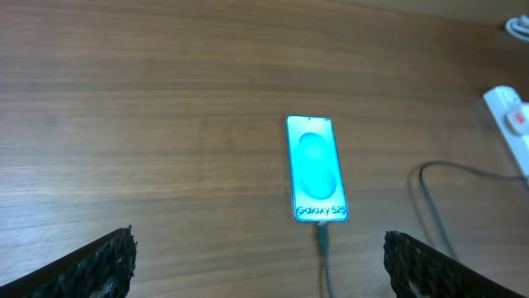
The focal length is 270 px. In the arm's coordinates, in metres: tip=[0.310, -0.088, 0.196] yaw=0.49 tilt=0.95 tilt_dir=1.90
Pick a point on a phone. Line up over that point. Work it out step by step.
Phone: at (318, 191)
Spot straight below the gripper: (218, 272)
Gap right in the picture ≈ 0.116 m
Gap up in the picture ≈ 0.094 m
Picture right, in the arm's axes = (cos(yaw), sin(yaw)) = (cos(0.49), sin(0.49)) = (0.882, 0.471)
Picture up, in the arm's axes = (-sin(yaw), cos(yaw)) = (-0.471, 0.882)
Move = gap right · picture right + gap up · picture up = 0.116 · (0.882, 0.471) + 0.094 · (-0.471, 0.882) = (0.058, 0.138) m
Target = tip + move = (0.310, -0.088) + (0.058, 0.138) = (0.368, 0.050) m
Length of the move = √(0.058² + 0.138²) = 0.150 m
Lined up before the move (within 0.02 m)? 0.150 ≥ 0.02, so no
